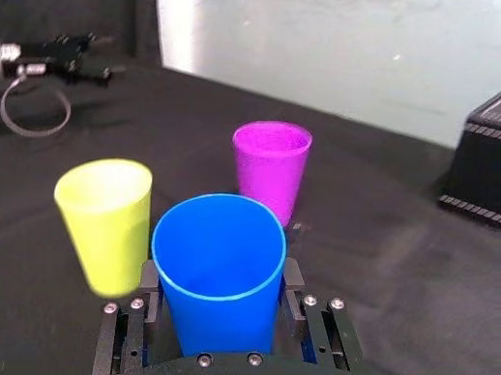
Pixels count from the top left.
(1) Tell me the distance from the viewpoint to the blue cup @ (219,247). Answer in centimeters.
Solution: approximately 19.6 cm
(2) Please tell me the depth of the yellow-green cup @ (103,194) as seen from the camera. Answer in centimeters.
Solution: approximately 28.2 cm
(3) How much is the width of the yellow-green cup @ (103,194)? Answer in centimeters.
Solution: approximately 5.3 cm
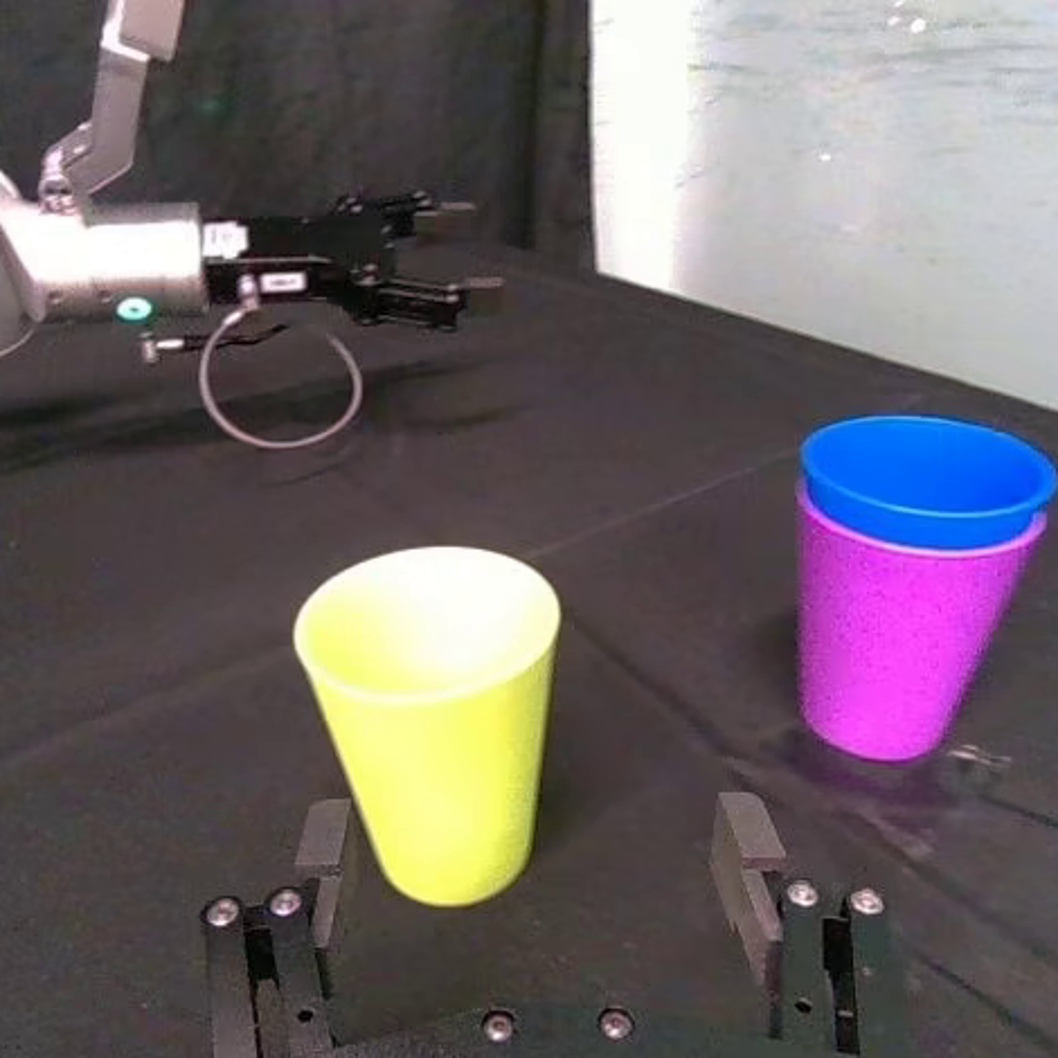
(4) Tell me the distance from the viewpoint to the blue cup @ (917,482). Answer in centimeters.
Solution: approximately 27.5 cm
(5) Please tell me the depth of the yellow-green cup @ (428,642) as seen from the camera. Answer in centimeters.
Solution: approximately 24.4 cm
